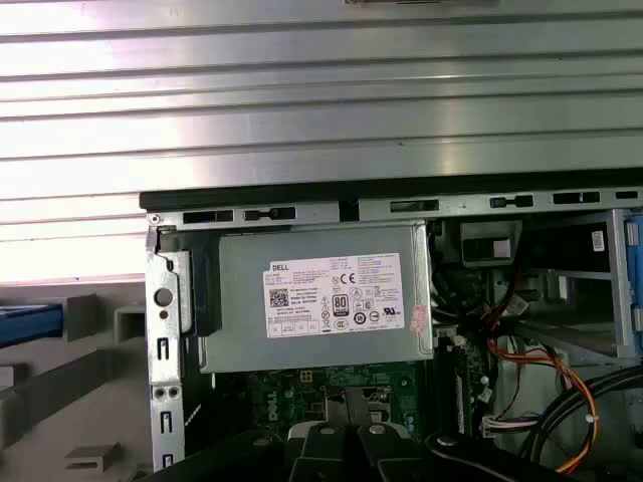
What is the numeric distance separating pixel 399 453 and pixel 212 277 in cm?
14.8

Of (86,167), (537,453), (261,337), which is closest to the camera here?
(261,337)

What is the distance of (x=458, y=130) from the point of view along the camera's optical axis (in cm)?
38.9

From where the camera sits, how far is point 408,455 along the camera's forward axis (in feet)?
0.310

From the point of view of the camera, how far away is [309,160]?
1.259 feet

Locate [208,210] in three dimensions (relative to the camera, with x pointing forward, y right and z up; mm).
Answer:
(213, -61, 19)

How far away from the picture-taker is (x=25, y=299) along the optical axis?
0.366 metres

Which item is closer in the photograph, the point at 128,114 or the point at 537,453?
the point at 537,453

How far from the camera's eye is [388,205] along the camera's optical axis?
21.5 cm

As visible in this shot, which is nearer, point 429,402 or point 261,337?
point 261,337

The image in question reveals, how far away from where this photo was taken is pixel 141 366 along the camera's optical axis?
368 mm

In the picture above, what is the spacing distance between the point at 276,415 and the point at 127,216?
0.233 meters

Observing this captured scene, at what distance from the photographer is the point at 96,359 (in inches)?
13.75

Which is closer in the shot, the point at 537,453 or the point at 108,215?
the point at 537,453

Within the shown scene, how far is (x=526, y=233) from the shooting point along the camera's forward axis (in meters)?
0.319

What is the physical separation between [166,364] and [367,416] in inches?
4.84

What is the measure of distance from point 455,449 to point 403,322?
122 millimetres

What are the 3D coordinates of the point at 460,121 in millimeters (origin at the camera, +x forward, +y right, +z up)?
(389, 136, 123)

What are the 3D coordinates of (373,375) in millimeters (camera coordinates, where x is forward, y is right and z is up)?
(360, 46, -117)

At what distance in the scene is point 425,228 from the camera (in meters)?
0.225

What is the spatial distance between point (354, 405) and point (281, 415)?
0.245 m

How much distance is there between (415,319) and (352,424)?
112mm

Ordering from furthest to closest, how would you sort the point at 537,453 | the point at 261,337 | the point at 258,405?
the point at 258,405, the point at 537,453, the point at 261,337
